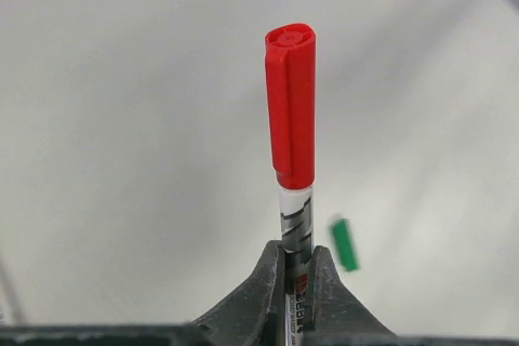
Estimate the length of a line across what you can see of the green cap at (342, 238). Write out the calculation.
Real span ~ 4.2 cm
Endpoints: (337, 219), (350, 270)
Span in the image = sqrt((350 - 337)**2 + (270 - 219)**2) = 53 px
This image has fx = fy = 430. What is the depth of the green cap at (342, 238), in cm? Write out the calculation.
Distance = focal length * real span / span in the image = 430 * 4.2 / 53 = 34.1 cm
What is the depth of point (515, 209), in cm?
40.0
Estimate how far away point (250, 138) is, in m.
0.345
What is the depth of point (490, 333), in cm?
35.4
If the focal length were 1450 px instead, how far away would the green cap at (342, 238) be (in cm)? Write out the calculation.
Distance = focal length * real span / span in the image = 1450 * 4.2 / 53 = 114.9 cm
